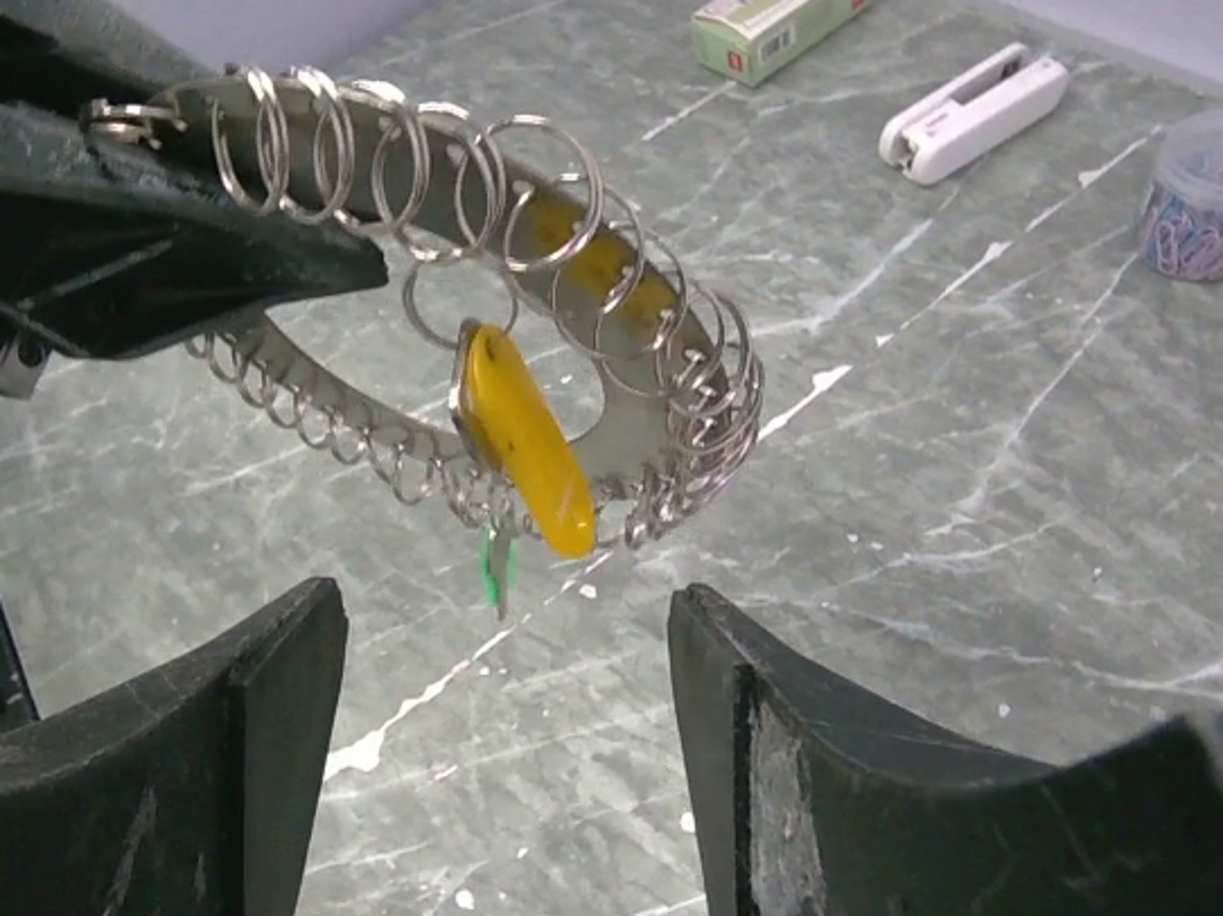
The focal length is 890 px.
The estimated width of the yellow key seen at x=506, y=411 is 1.3cm.
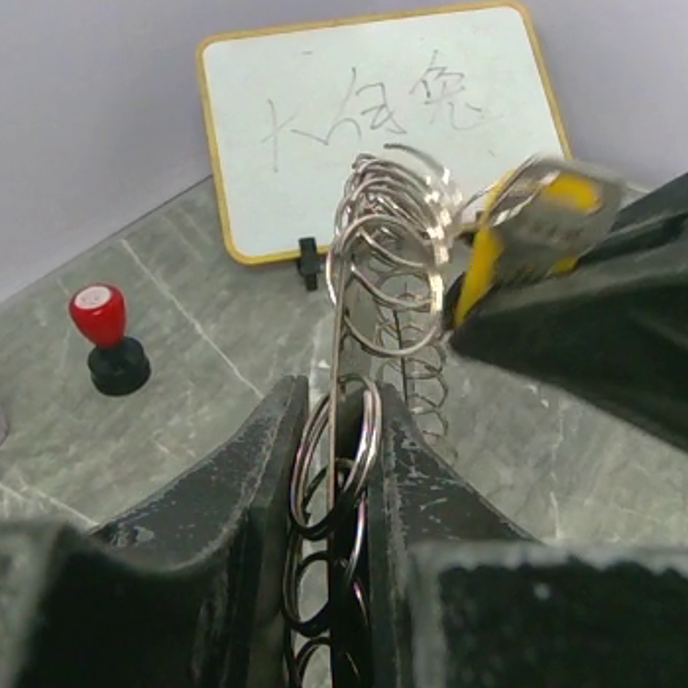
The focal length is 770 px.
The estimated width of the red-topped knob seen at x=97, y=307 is 3.5cm.
